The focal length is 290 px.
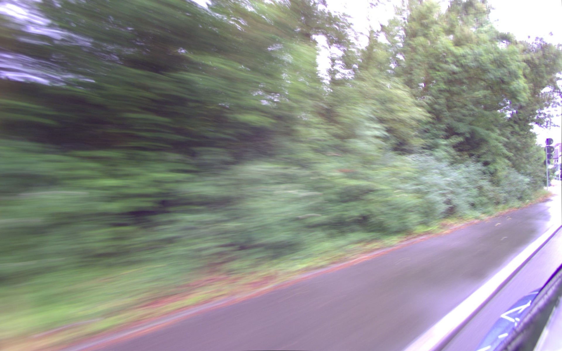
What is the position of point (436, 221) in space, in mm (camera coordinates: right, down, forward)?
(4445, 1336, 8111)

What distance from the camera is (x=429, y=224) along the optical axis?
7648 millimetres

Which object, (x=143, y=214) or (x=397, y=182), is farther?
(x=397, y=182)

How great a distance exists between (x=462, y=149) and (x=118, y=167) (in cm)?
1486

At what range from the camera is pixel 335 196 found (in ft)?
18.5

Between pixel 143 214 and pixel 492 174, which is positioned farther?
pixel 492 174

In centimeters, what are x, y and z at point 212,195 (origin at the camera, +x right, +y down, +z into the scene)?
(-113, 40, 508)

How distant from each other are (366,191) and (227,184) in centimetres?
330

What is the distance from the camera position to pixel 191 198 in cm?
418

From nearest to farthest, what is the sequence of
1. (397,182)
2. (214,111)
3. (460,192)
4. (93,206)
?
(93,206)
(214,111)
(397,182)
(460,192)

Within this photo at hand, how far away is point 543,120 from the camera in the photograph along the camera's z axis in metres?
17.5

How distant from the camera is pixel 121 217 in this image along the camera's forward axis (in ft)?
12.8

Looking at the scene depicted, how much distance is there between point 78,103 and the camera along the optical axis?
4.12m

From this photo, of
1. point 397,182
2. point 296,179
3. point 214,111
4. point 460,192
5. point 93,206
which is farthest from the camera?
point 460,192

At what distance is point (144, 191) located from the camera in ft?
11.8

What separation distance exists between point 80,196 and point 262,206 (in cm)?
258

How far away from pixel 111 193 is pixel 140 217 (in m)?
1.13

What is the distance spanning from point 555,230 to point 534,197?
11089 millimetres

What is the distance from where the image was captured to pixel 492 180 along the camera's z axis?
1124 centimetres

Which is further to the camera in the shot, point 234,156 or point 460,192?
point 460,192

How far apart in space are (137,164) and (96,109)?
0.85m

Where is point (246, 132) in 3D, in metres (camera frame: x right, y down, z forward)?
(-0.63, -0.77, 5.81)

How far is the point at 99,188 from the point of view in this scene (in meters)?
3.39
